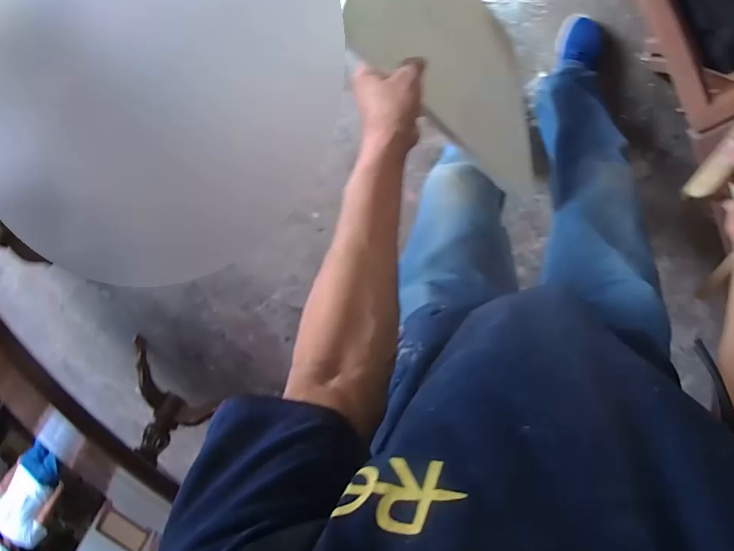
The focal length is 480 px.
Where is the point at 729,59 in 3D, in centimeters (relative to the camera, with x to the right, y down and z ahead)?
(52.0, -30.6, 48.9)

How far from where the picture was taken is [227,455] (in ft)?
0.917

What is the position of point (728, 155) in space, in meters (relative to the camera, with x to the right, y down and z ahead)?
(0.426, -0.132, 0.433)

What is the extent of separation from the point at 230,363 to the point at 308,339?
1843 millimetres

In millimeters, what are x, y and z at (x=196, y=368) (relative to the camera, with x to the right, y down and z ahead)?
(-858, 476, 2233)

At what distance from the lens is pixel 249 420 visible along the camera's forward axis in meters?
0.304

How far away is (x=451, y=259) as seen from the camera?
607 millimetres

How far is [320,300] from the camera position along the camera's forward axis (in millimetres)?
415

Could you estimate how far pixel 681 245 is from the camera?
1.100 meters

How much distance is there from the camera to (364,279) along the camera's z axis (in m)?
0.416

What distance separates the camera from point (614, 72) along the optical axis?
3.042 ft

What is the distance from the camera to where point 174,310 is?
199.2 centimetres

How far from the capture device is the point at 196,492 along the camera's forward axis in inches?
9.76

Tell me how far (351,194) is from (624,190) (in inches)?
16.62

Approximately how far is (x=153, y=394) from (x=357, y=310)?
1993 millimetres
